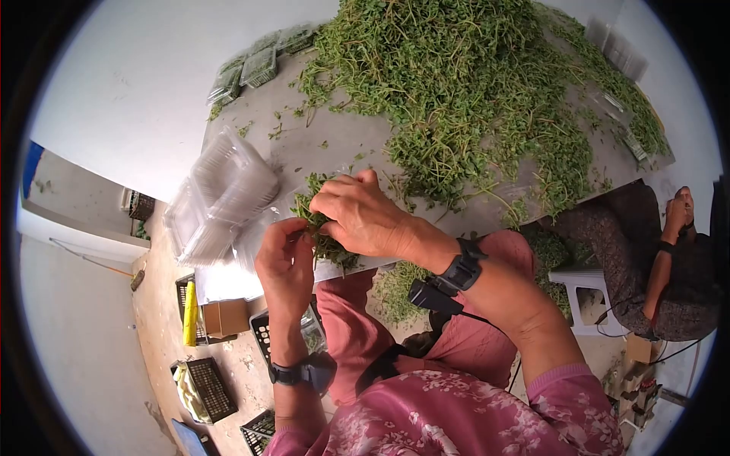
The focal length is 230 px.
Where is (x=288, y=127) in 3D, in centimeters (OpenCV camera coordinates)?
(-18.4, -23.1, 44.1)

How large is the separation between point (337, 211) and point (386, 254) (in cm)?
6.9

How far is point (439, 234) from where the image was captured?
0.833 feet

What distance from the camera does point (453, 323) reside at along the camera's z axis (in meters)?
0.363

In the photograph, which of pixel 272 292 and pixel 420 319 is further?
pixel 420 319

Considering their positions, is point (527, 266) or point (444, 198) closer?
point (527, 266)

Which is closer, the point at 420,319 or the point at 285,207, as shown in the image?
the point at 285,207

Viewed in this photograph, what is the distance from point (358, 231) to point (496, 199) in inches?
8.67

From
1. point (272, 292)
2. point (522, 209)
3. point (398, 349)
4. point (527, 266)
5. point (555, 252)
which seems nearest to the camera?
point (272, 292)

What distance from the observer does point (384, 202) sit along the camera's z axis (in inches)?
10.26

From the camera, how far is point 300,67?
0.484 meters

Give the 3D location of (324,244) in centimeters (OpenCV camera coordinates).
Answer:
(-6.9, 1.3, 32.2)

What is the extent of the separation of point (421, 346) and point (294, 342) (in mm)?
461

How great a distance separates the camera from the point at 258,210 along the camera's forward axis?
1.194 ft

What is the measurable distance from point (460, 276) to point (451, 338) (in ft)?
0.619

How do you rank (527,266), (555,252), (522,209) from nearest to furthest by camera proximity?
1. (527,266)
2. (522,209)
3. (555,252)

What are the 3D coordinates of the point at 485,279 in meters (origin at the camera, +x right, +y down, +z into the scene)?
(0.126, 0.051, 0.239)

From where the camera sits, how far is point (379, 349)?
18.74 inches

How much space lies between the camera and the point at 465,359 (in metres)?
0.342

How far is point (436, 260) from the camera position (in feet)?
0.795

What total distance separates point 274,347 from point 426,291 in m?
0.203

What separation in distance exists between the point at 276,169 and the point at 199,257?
0.751ft

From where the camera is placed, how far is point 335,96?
0.437 metres
